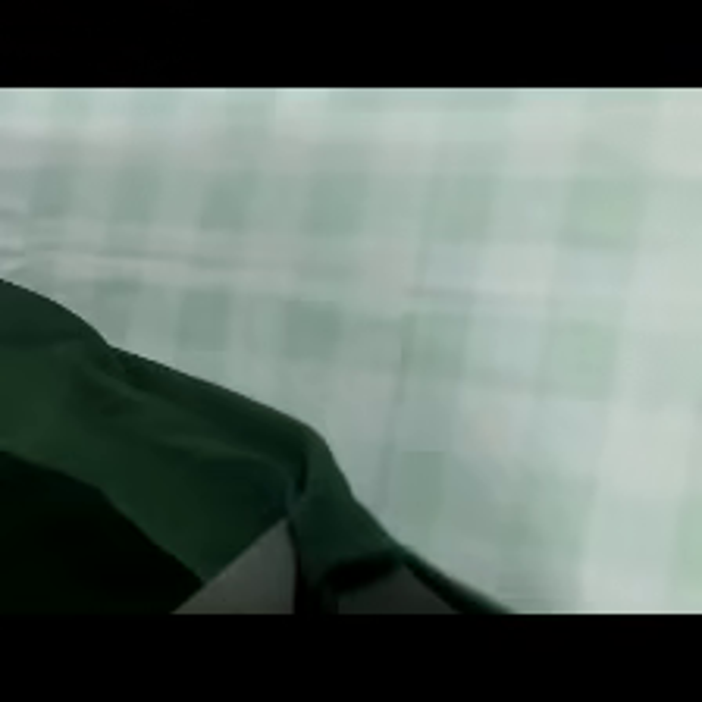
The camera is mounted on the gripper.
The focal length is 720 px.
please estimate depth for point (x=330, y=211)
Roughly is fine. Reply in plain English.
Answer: It's 477 millimetres away.
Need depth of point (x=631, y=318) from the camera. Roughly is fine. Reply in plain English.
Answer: Its depth is about 394 millimetres.
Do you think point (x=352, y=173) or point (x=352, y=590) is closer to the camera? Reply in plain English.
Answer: The closer one is point (x=352, y=590).
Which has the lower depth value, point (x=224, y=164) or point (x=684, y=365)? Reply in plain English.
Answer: Point (x=684, y=365) is closest.
